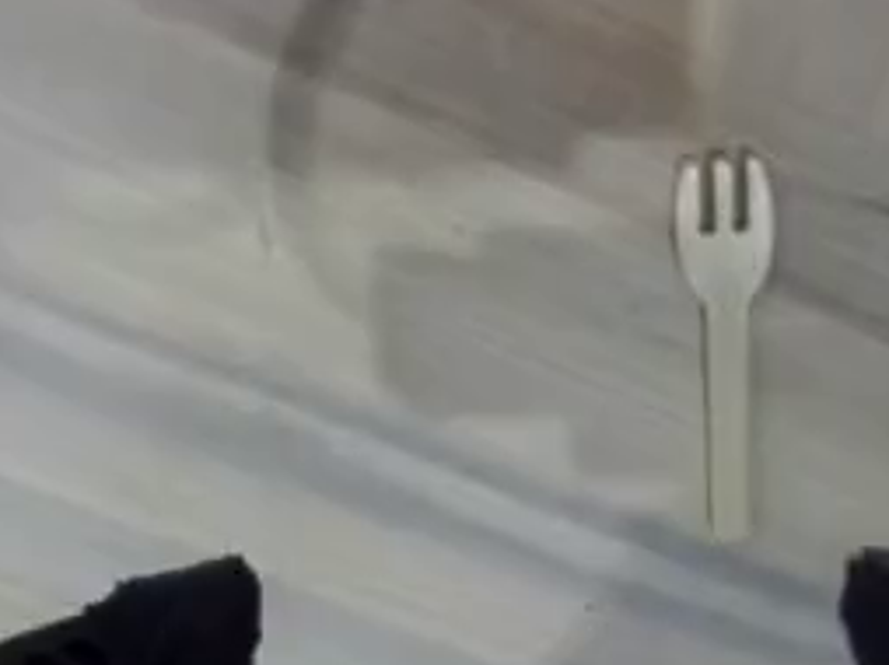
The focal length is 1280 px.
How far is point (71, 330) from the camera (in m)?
0.354
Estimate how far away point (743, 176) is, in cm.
33.3
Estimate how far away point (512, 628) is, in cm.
40.1
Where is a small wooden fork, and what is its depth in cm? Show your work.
Pixel: (722, 323)
Edges: (724, 148), (724, 540)
Apparent size = 540 - 148 = 392 px
True size ≈ 11.4 cm
Distance = focal length * true size / apparent size = 1280 * 11.4 / 392 = 37.2 cm
